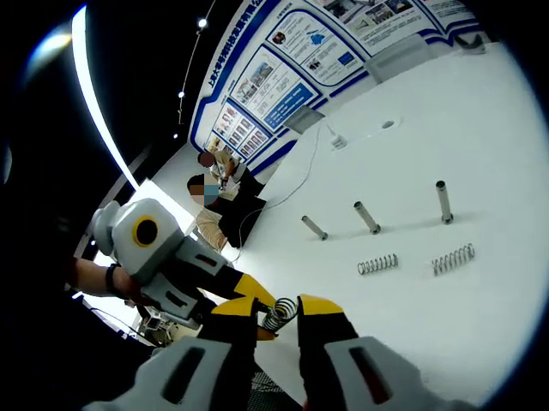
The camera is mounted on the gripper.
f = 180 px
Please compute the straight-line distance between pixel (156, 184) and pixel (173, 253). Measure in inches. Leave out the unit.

186.9

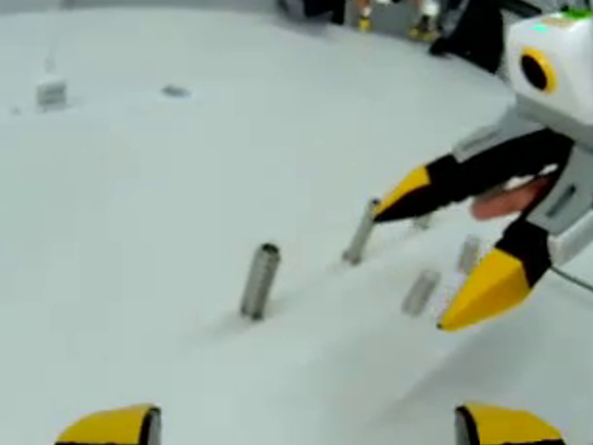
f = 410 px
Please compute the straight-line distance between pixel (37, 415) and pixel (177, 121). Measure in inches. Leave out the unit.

13.8

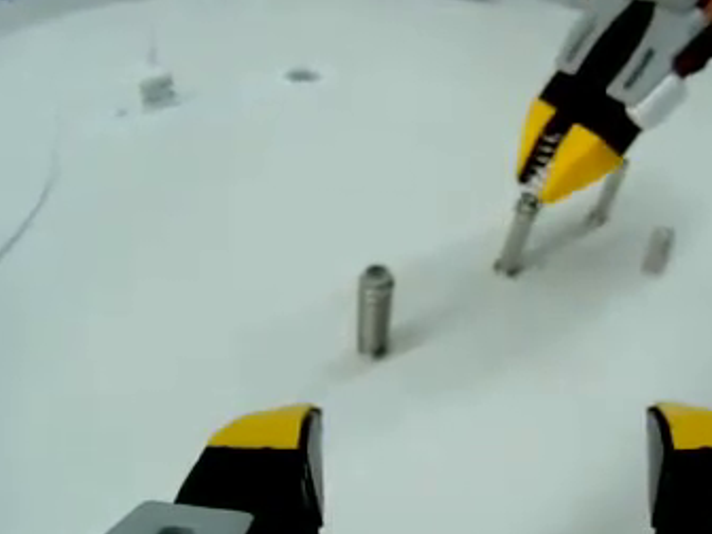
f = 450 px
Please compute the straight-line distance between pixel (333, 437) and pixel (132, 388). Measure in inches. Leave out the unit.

4.3

